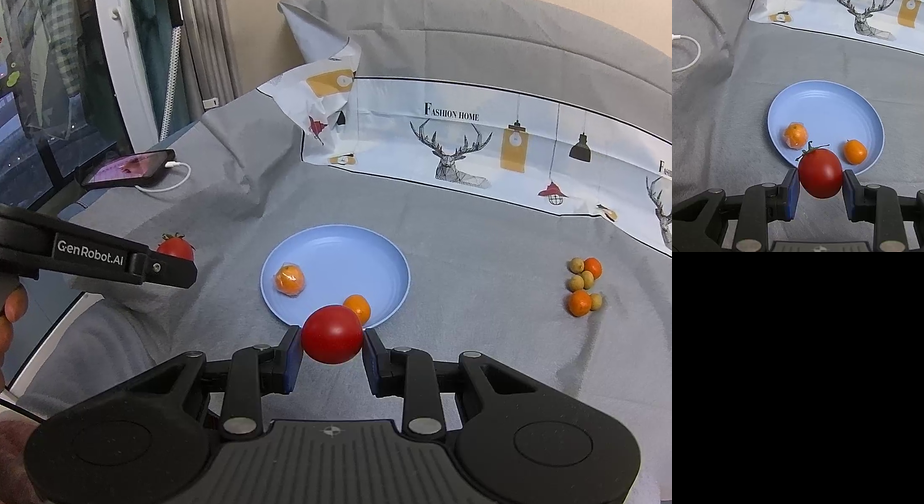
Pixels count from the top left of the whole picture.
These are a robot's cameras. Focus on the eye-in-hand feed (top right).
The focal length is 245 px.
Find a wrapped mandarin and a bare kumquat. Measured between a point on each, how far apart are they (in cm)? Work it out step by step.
Wrapped mandarin: at (795, 135), depth ≈ 35.3 cm
Bare kumquat: at (854, 151), depth ≈ 36.8 cm
Offset in the image plane ≈ 9.2 cm
Depth offset = 36.8 − 35.3 = 1.5 cm
Straight-line distance = √(offset in the image plane² + depth offset²) = √(9.2² + 1.5²) = 9.3 cm
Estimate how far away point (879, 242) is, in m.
0.062
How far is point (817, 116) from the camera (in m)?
0.422
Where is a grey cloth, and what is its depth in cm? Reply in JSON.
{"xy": [698, 126], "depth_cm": 31.2}
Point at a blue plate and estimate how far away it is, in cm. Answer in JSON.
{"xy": [829, 100], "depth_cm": 44.8}
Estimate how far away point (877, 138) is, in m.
0.407
